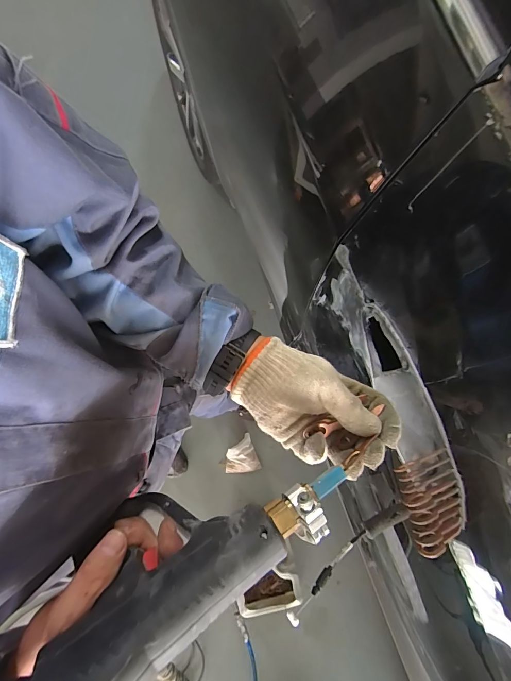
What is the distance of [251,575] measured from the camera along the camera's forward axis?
0.748ft

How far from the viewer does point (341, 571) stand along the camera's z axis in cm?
131.4

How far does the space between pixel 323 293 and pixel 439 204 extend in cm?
35.1

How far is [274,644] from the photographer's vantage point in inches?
50.23

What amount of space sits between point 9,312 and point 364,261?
0.33 metres

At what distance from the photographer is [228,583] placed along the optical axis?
219mm

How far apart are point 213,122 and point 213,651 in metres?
1.81

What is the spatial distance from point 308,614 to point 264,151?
170.6 centimetres

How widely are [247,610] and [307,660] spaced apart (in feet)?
0.98

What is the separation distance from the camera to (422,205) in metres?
0.65

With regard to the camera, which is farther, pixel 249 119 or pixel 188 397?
pixel 249 119

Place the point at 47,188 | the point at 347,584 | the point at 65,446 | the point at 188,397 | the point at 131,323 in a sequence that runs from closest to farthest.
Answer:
the point at 47,188 < the point at 65,446 < the point at 131,323 < the point at 188,397 < the point at 347,584

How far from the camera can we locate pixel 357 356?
0.43 meters

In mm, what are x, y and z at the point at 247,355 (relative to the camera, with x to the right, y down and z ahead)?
(-7, 14, 318)

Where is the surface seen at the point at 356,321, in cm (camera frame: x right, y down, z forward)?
(12.2, -2.3, 40.9)

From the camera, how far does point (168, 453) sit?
511 millimetres

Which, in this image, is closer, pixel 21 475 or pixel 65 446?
pixel 21 475

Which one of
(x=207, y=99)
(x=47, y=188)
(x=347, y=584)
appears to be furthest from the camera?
(x=347, y=584)

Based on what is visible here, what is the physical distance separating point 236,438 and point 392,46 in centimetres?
218.3

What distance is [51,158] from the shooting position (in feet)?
0.61

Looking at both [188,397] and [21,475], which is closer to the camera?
[21,475]

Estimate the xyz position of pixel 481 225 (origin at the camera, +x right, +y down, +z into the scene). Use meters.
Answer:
(0.412, -0.209, 0.620)

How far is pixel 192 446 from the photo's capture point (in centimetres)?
130.9
